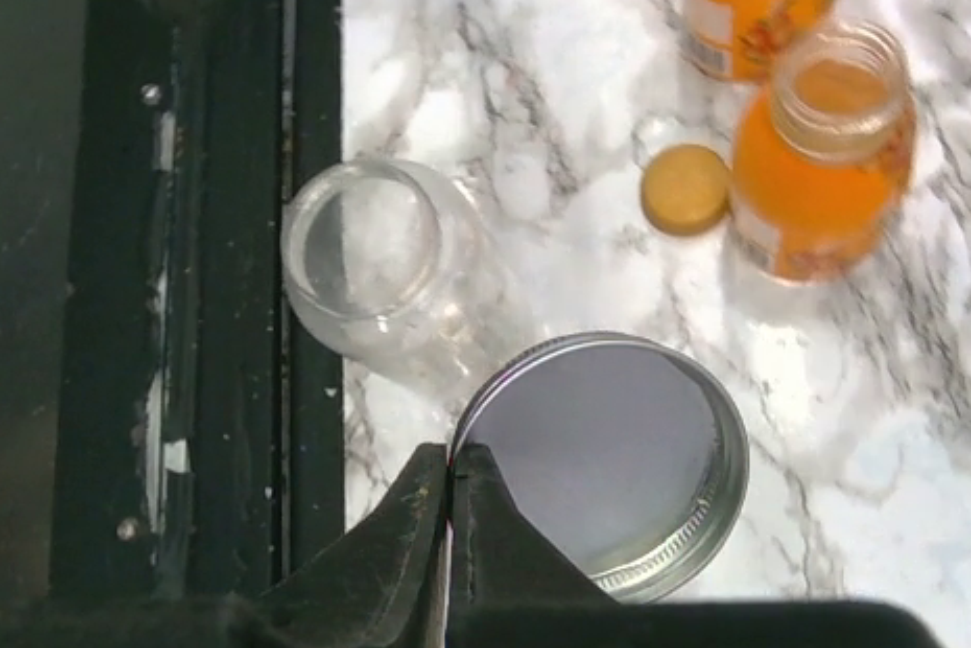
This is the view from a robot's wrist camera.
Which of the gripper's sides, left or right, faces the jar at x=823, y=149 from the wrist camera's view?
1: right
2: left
1
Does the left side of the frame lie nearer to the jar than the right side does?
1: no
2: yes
1
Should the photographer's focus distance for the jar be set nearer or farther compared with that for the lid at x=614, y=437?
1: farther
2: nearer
1
